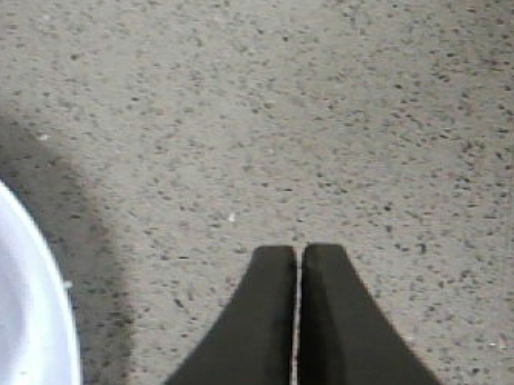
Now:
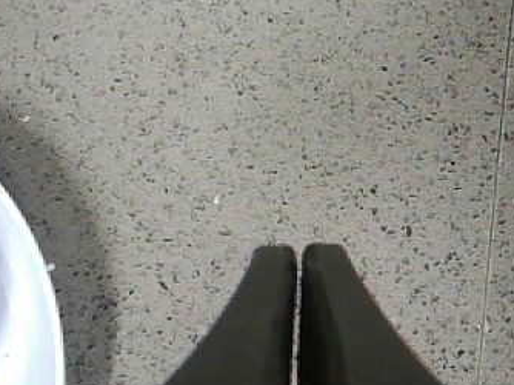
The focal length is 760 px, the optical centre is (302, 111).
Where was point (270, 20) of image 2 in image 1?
[285, 39]
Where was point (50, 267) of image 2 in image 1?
[66, 284]
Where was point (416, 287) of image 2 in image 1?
[430, 304]
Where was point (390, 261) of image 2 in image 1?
[404, 278]
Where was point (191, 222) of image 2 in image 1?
[206, 240]
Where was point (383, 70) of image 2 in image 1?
[398, 88]
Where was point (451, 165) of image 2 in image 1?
[466, 182]
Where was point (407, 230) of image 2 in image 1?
[421, 247]
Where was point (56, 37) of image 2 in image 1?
[74, 57]
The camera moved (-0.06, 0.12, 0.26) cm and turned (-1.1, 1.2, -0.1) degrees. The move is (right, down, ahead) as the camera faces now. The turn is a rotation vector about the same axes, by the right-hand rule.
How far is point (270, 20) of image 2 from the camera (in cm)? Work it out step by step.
Same point in image 1: (285, 39)
Lens distortion: small
With the camera's turn undone = (285, 39) rotated by (1.1, -1.2, 0.1) degrees = (269, 24)
Parallax in y = 24 − 20 = 4 px, too small to triangulate
Estimated depth ≈ 32.4 cm
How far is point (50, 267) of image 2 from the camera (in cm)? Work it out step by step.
Same point in image 1: (66, 284)
Lens distortion: small
With the camera's turn undone = (66, 284) rotated by (1.1, -1.2, 0.1) degrees = (49, 269)
Parallax in y = 269 − 267 = 2 px, too small to triangulate
Estimated depth ≈ 29.0 cm
